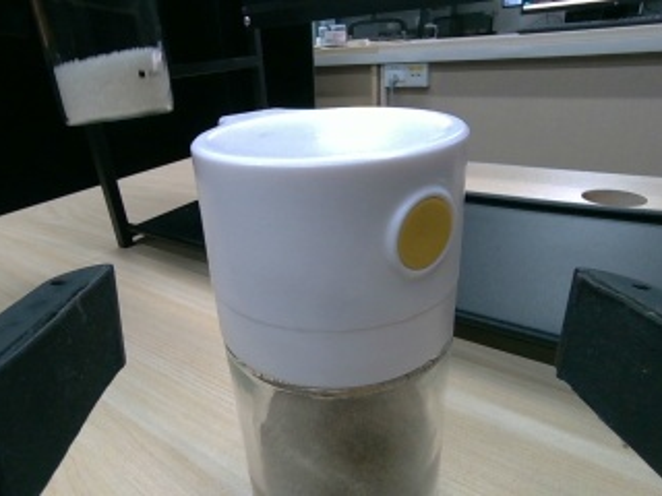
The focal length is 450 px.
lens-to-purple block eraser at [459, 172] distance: not in the image
pixel of the white-capped shaker: [334, 257]
